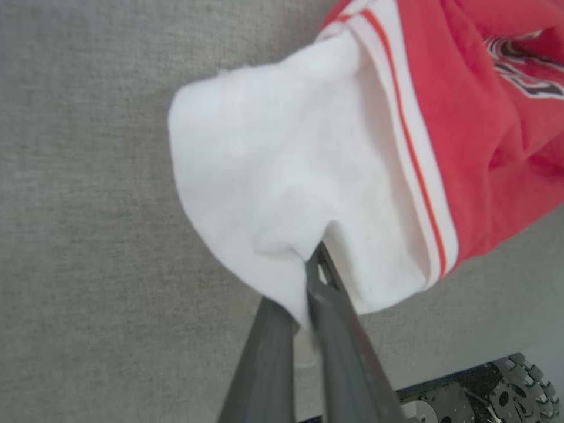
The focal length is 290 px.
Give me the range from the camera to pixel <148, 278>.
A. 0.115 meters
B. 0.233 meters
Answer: A.
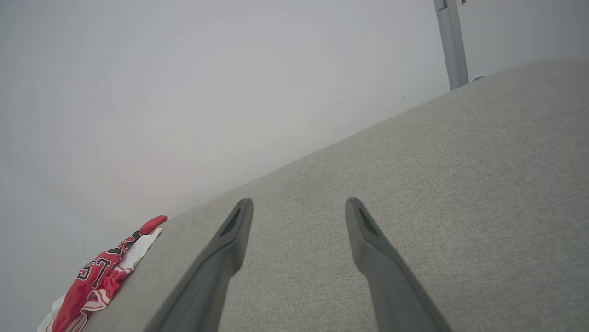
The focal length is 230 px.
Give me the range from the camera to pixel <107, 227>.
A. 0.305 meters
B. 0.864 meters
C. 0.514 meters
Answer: B.
